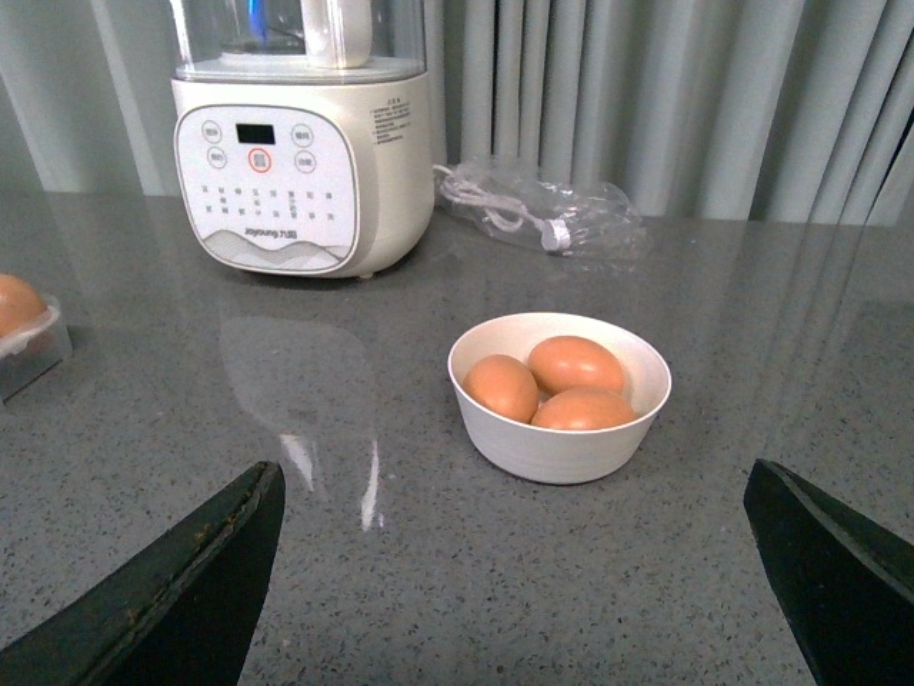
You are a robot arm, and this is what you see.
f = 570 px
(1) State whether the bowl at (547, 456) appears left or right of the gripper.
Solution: Right
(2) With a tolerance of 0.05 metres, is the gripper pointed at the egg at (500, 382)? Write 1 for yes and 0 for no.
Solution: 0
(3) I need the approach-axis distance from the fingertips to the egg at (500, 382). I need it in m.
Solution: 0.178 metres
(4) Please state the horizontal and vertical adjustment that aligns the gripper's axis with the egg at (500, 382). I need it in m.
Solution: 0.014 metres to the right, 0.097 metres down
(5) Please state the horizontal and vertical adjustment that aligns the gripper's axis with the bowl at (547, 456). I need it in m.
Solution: 0.035 metres to the right, 0.112 metres down
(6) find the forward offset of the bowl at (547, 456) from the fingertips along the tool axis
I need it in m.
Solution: 0.136 metres
